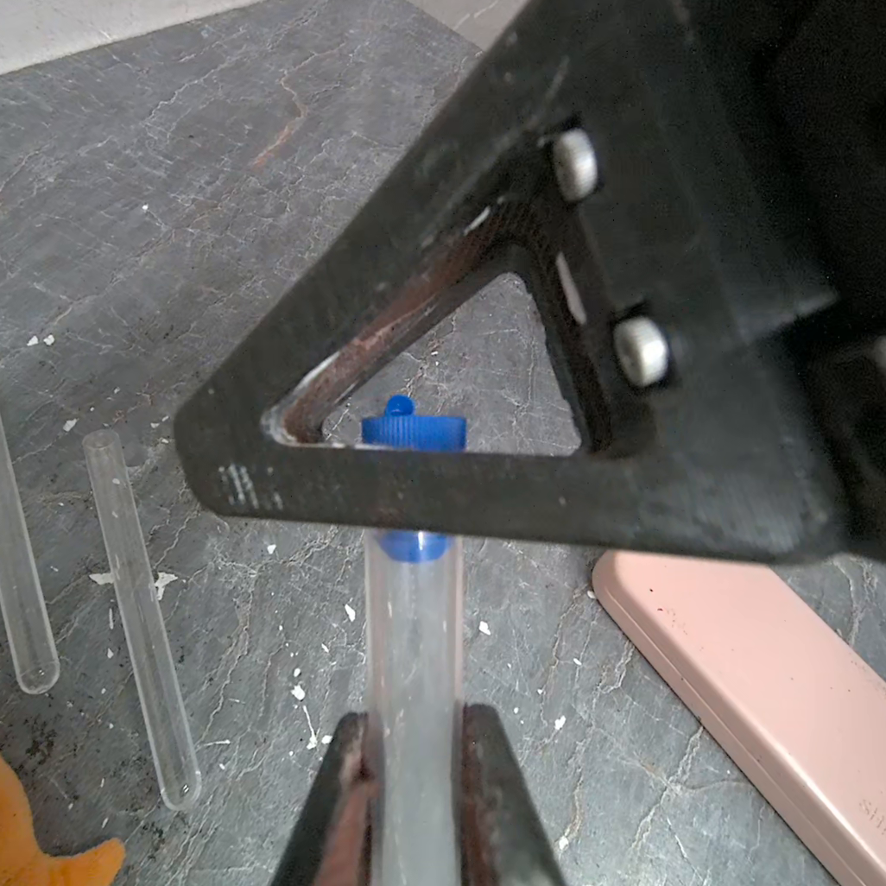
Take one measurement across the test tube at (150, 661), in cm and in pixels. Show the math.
Physical size ≈ 15.9 cm
Edges: (96, 431), (186, 808)
Size in the image = √((186 - 96)² + (808 - 431)²) = 388 px
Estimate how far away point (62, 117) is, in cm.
39.0
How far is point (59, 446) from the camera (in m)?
0.27
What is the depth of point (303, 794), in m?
0.22
